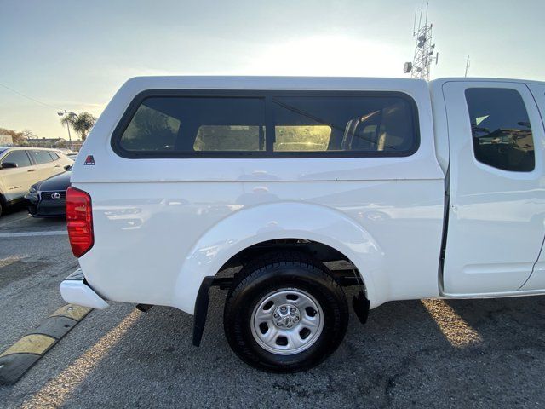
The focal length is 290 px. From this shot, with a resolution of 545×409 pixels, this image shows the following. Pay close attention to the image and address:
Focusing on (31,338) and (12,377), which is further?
(31,338)

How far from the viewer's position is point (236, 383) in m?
2.08

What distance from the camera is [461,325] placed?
266cm

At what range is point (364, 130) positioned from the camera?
220 cm

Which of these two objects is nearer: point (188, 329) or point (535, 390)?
point (535, 390)

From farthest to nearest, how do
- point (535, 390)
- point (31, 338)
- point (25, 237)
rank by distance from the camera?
point (25, 237) → point (31, 338) → point (535, 390)

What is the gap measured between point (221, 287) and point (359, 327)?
1342 mm

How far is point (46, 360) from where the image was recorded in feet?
7.61

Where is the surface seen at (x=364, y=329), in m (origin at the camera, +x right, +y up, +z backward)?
(0.85, -1.15, -2.64)

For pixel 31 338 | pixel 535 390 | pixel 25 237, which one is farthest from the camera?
pixel 25 237

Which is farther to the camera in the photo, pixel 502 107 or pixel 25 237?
pixel 25 237

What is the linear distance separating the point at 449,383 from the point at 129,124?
2908 millimetres

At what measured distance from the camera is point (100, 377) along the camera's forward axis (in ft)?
7.01

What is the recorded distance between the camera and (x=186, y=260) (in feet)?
6.60

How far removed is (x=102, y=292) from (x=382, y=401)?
208 centimetres

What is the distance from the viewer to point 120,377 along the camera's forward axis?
213 cm

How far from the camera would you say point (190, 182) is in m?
1.93

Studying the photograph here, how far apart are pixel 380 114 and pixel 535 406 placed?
87.0 inches

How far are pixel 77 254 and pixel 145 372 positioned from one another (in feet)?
3.38

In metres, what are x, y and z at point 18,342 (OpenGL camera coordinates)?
(-2.23, -1.21, -2.51)

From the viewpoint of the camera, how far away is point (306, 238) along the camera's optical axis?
200 centimetres

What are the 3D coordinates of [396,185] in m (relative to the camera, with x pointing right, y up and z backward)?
(0.87, 0.13, -2.01)

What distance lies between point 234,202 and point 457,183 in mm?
1597
